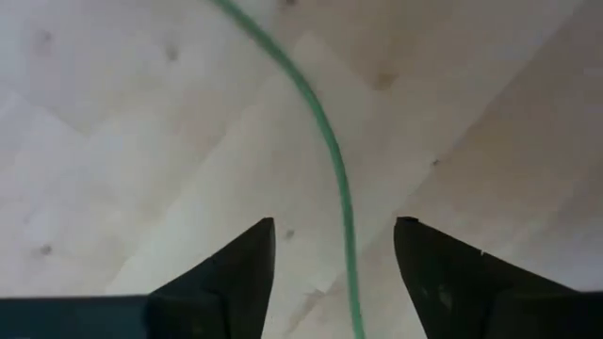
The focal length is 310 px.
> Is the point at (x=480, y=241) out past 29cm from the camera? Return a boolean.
false
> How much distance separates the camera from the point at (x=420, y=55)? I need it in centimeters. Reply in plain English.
Close to 14.5cm.
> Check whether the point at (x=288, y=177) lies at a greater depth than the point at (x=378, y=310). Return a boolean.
false
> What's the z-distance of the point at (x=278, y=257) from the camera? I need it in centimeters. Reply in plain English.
I'd say 15.9cm.
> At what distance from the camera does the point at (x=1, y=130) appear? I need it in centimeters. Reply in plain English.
Somewhere near 12.9cm.
